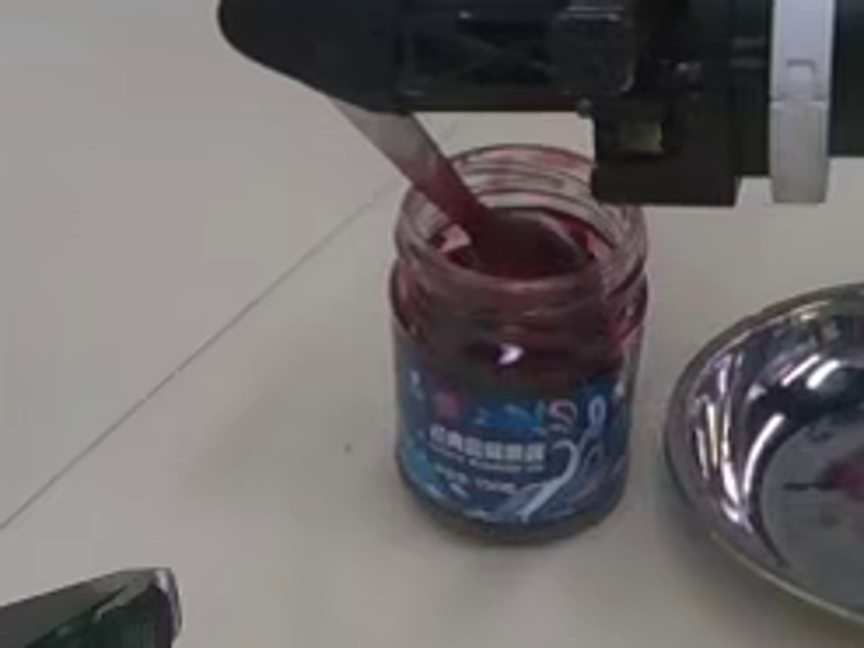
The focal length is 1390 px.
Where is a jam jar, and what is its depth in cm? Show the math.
Location: (519, 369)
Endpoints: (517, 148), (517, 541)
Size in pixels = 541 - 148 = 393 px
Real size ≈ 8.8 cm
Depth = focal length × real size / size in pixels = 1390 × 8.8 / 393 = 31.1 cm
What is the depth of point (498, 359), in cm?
29.1
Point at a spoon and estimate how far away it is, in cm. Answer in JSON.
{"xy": [512, 246], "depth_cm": 29.6}
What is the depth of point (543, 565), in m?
0.33
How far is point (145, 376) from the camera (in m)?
0.40
